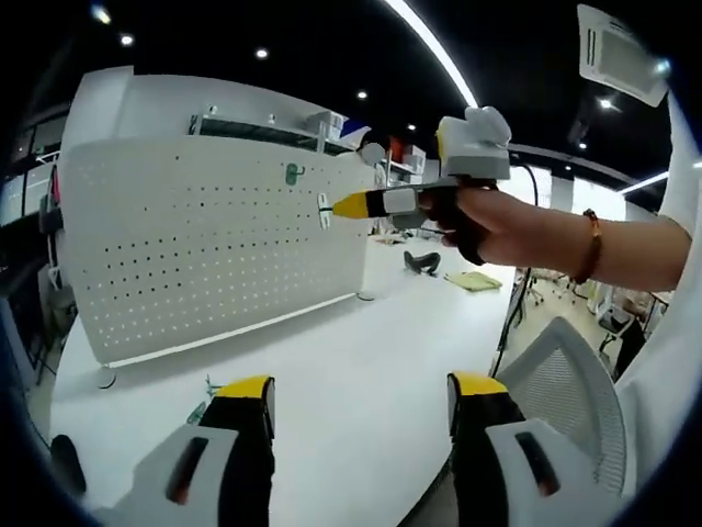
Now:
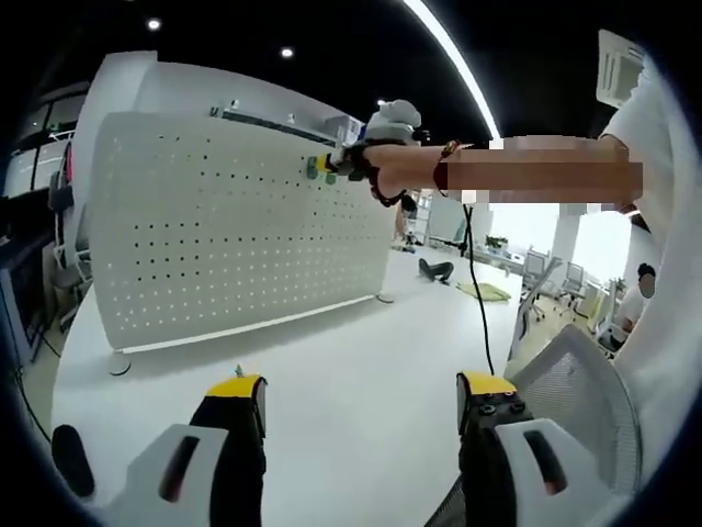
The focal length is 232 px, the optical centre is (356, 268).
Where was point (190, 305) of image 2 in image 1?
[175, 316]
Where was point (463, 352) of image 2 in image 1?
[451, 346]
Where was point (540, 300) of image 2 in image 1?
[537, 283]
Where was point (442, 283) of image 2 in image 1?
[429, 275]
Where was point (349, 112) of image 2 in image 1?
[330, 107]
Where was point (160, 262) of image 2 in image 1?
[143, 278]
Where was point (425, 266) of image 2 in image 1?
[410, 258]
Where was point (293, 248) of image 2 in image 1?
[269, 253]
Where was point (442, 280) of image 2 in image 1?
[429, 272]
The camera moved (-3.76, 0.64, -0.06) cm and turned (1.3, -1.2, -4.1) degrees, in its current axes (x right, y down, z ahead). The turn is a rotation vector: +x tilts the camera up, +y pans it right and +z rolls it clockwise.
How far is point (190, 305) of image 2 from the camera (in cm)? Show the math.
In image 1: (175, 316)
Lens distortion: too large to triangulate
Depth by eye ≈ 30.9 cm
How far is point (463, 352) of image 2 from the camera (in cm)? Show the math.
In image 1: (451, 346)
Lens distortion: too large to triangulate
Depth by eye ≈ 45.0 cm
